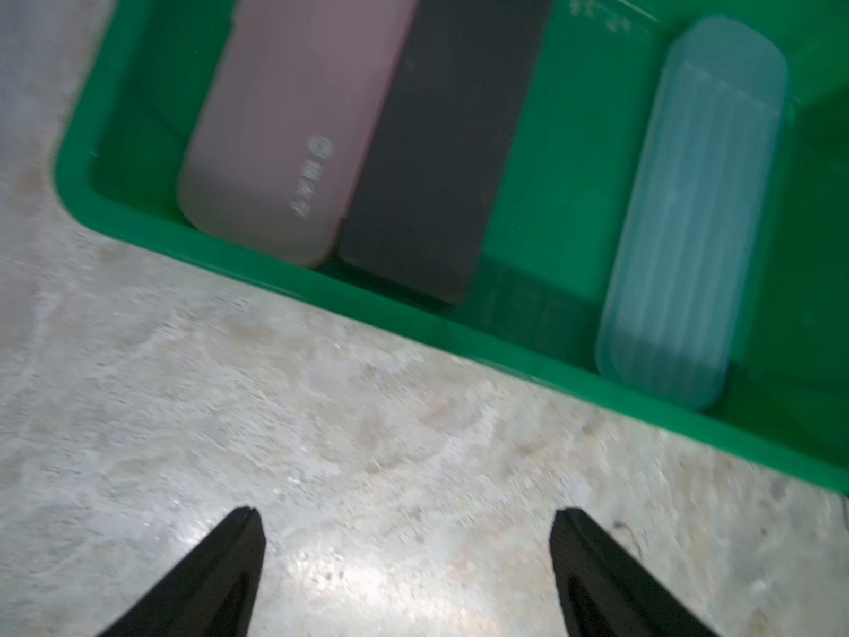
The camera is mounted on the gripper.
In the displayed image, does the green storage box @ 797,416 lie down or up relative to the pink case @ 270,173?
down

Which direction, right or left, gets the pink case @ 270,173 over to the green storage box @ 797,416?
right

